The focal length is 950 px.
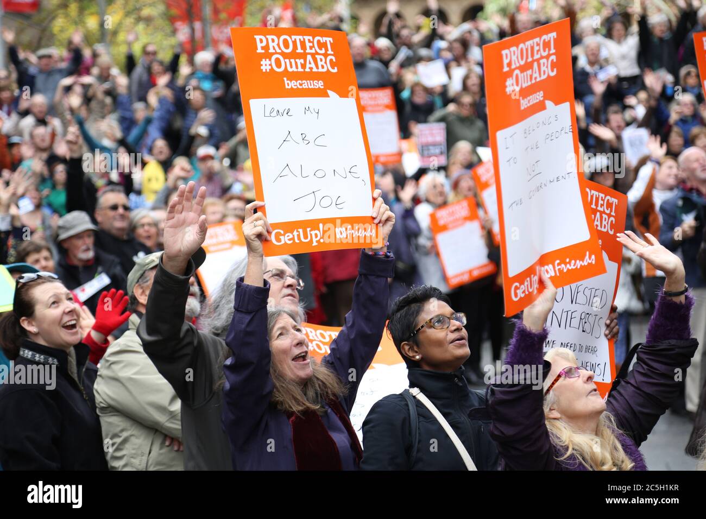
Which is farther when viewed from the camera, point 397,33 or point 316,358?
point 397,33

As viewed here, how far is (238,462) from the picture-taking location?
380 centimetres

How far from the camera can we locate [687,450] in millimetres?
4180

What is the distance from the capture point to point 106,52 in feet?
54.7

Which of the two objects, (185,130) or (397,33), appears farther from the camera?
(397,33)

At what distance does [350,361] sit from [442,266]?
17.4 feet

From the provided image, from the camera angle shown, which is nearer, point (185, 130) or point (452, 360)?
point (452, 360)

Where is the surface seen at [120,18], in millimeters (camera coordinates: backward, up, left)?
(-25844, 6544, 6322)

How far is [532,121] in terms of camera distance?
4.27m

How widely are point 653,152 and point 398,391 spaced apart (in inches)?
228

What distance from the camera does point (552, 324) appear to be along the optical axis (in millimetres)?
4746

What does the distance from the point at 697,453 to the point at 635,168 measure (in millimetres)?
6490

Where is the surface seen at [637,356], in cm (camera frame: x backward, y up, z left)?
(-438, -45, -131)

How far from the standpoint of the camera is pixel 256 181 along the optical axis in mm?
4051

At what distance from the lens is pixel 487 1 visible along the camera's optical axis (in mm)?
37844

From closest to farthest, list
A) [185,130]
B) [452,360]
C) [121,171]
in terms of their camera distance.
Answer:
1. [452,360]
2. [121,171]
3. [185,130]

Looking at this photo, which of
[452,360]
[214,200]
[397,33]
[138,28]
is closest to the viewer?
[452,360]

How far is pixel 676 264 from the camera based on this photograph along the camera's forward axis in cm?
416

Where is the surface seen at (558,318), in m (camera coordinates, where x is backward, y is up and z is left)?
(-4.75, -0.30, -1.03)

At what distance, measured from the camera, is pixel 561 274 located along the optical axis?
4.20 metres

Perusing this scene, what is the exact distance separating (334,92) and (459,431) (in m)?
1.63

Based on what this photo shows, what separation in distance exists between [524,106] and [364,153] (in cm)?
75
